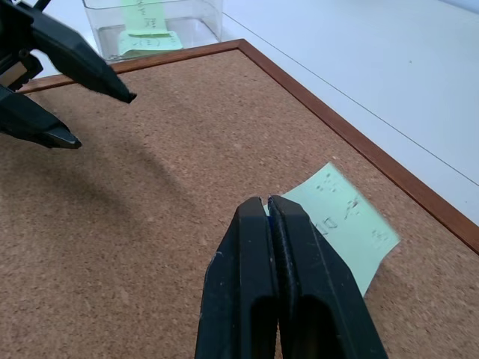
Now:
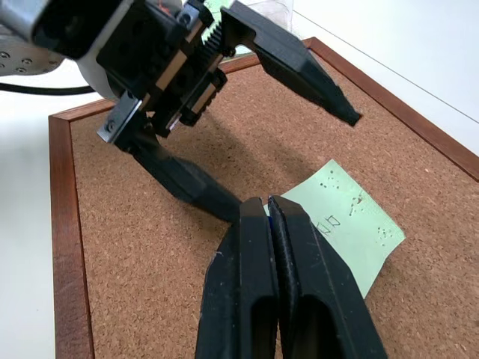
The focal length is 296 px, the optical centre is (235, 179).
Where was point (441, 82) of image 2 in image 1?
[354, 85]
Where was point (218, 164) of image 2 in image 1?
[133, 149]
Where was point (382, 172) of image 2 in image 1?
[294, 158]
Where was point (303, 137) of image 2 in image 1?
[222, 127]
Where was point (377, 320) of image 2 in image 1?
hidden
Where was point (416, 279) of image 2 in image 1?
hidden
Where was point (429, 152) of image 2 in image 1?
[337, 142]
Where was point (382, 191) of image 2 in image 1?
[292, 176]
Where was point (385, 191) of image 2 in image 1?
[295, 175]
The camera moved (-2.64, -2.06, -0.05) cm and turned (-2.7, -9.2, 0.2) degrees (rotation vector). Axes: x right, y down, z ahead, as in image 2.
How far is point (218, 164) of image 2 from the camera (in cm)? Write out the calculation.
Match in image 1: (133, 149)
Lens distortion: small
With the camera's turn undone = (133, 149) rotated by (2.7, 9.2, -0.2) degrees = (183, 137)
Shift in x = 183 - 218 = -35 px
Pixels from centre = 183 - 235 = -52 px
Depth = (focal length × move right - pixels from centre × move ahead) / shift = (296 × (-2.64) - (-52) × (-0.05)) / (-35) = (-781.44 - 2.6) / (-35) = -784.04 / (-35) = 22.4 cm
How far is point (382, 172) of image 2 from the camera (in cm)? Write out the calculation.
Match in image 1: (294, 158)
Lens distortion: small
With the camera's turn undone = (294, 158) rotated by (2.7, 9.2, -0.2) degrees = (346, 142)
Shift in x = 346 - 382 = -36 px
Pixels from centre = 346 - 235 = 111 px
Depth = (focal length × move right - pixels from centre × move ahead) / shift = (296 × (-2.64) - 111 × (-0.05)) / (-36) = (-781.44 - (-5.55)) / (-36) = -775.89 / (-36) = 21.6 cm
